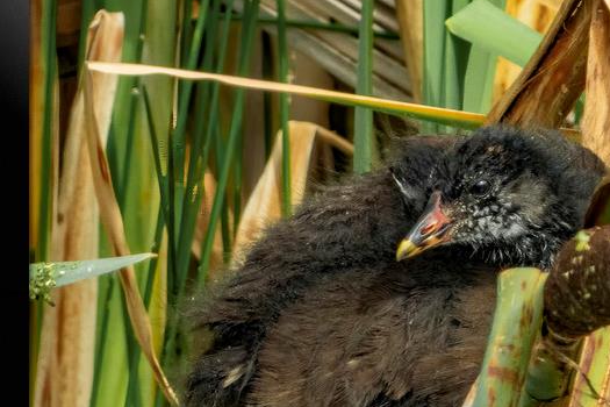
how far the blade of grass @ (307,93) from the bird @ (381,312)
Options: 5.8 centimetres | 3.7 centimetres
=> 5.8 centimetres
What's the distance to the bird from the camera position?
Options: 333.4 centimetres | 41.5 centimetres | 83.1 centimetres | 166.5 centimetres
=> 41.5 centimetres
